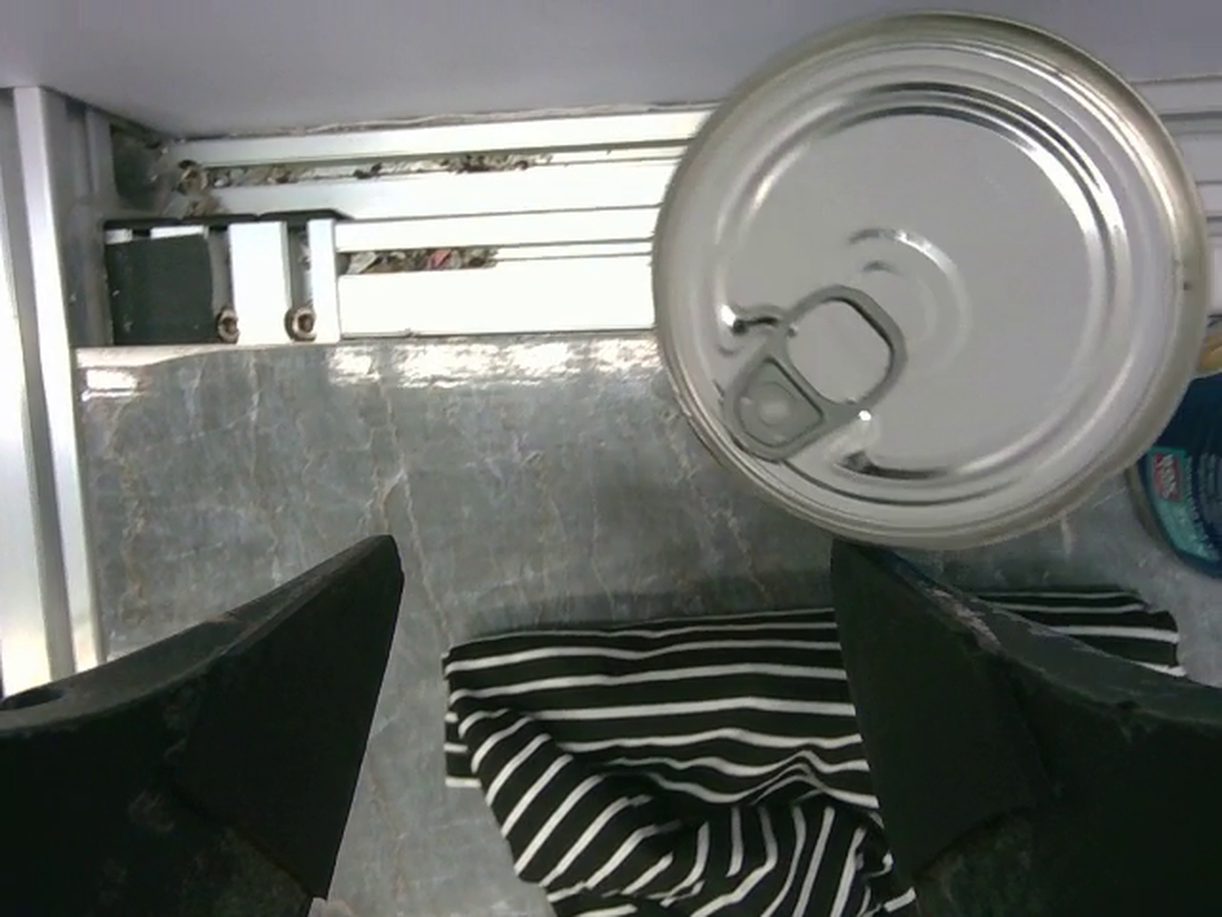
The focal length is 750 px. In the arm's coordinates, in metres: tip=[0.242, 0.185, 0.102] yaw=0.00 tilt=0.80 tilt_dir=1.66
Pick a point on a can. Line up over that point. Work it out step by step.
Can: pixel (930, 243)
Where the gripper would land: (638, 496)
Offset right in the picture ≈ 0.052 m
Offset up in the picture ≈ 0.055 m
Picture right, in the arm's axes = (cos(yaw), sin(yaw)) = (cos(0.00), sin(0.00)) = (1.000, 0.000)
Picture up, in the arm's axes = (-sin(yaw), cos(yaw)) = (0.000, 1.000)
Move = offset right × picture right + offset up × picture up = 0.052 × (1.000, 0.000) + 0.055 × (0.000, 1.000) = (0.052, 0.055) m
Goal = tip + move = (0.242, 0.185) + (0.052, 0.055) = (0.294, 0.240) m
Distance to move = √(0.052² + 0.055²) = 0.076 m
Lined up before the move (within 0.02 m)? 0.076 ≥ 0.02, so no
